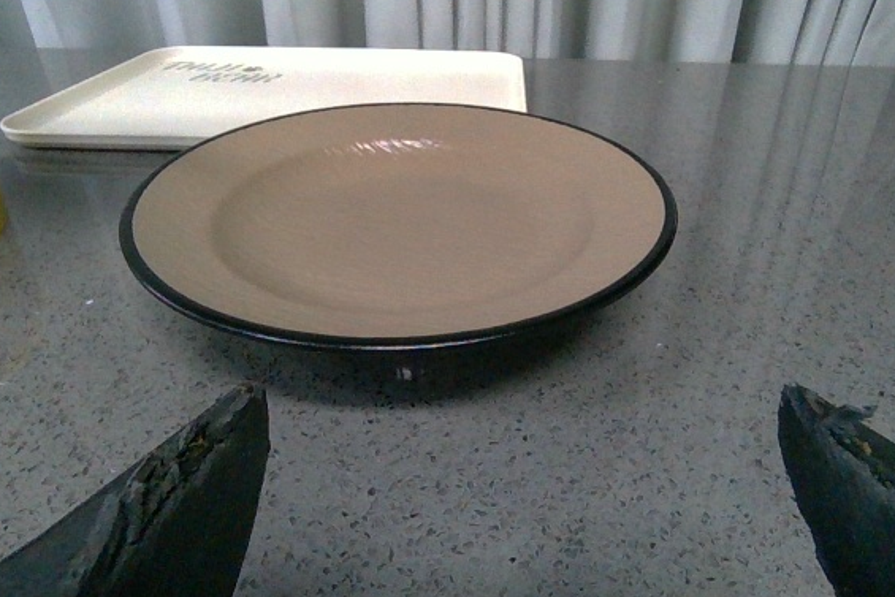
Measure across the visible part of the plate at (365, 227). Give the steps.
True size ≈ 21.0 cm
Opposite edges: (120, 237), (674, 215)
Size in the image = √((674 − 120)² + (237 − 215)²) = 554 px
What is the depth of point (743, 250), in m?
0.326
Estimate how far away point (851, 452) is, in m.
0.082
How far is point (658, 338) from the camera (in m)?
0.260
